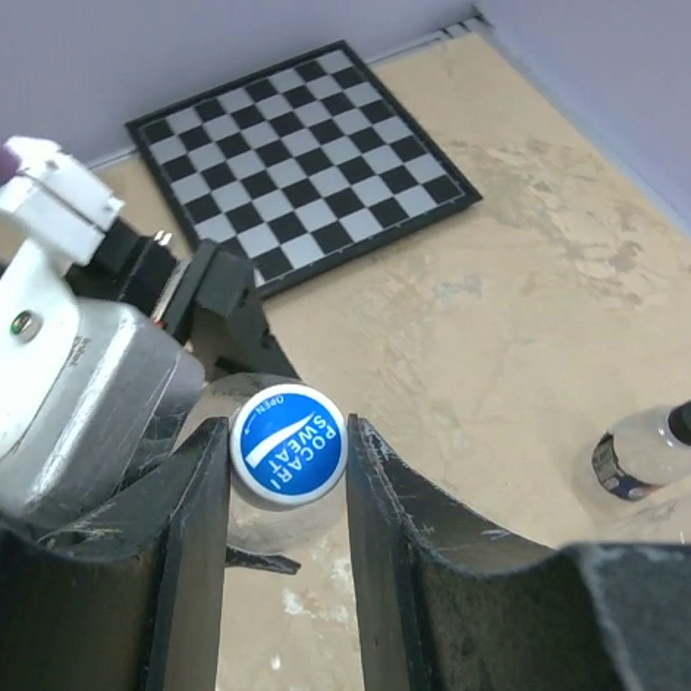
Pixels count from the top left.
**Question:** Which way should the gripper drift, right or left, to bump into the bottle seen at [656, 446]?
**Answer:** right

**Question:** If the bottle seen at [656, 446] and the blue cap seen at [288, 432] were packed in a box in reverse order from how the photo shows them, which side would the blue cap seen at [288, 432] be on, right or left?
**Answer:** right

